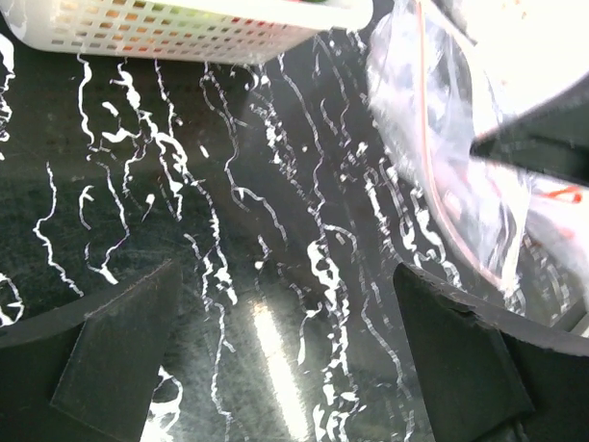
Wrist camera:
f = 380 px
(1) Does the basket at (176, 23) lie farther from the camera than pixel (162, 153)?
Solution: No.
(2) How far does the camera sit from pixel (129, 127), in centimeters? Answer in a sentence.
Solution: In this image, the depth of pixel (129, 127) is roughly 25.7 centimeters.
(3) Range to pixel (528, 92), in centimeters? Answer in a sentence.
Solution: From where the picture was taken, pixel (528, 92) is about 72.8 centimeters away.
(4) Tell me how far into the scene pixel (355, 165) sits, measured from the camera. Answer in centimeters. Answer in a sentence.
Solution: The camera is separated from pixel (355, 165) by 38.7 centimeters.
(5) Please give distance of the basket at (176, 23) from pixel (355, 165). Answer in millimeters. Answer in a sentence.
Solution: The 3D distance between the basket at (176, 23) and pixel (355, 165) comes to 218 millimeters.
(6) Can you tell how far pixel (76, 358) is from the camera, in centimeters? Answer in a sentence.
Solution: Measured from the camera, pixel (76, 358) is 7.9 centimeters away.
